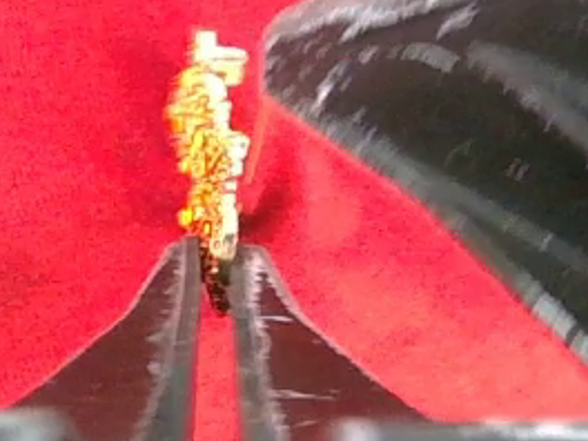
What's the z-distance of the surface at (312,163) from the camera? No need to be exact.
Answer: 7 inches
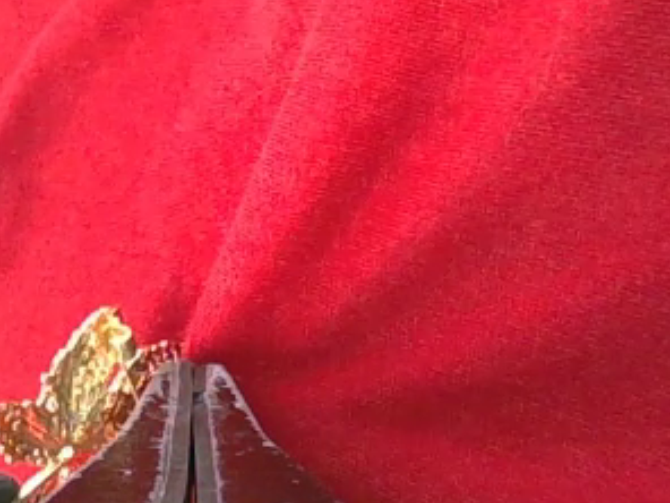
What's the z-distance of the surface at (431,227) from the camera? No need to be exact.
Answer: 5 inches
